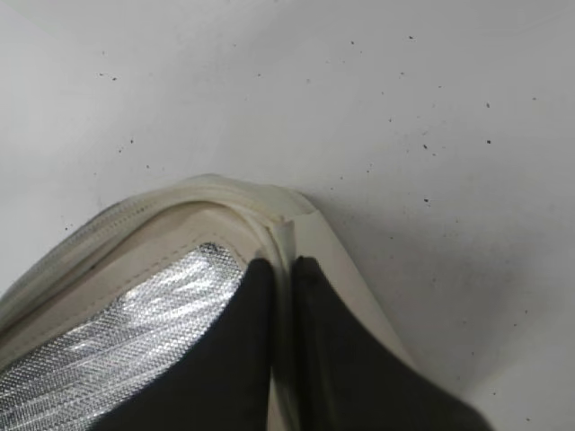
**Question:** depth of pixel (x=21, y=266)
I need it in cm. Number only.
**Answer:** 29.3

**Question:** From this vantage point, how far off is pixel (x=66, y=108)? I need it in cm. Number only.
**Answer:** 28.1

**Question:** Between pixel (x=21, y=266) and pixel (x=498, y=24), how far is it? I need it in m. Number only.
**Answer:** 0.312

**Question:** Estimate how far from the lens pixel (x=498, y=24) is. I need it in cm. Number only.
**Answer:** 20.3

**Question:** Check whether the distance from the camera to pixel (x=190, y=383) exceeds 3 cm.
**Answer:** Yes.

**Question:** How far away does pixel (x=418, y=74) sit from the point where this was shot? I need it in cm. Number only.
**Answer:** 21.4

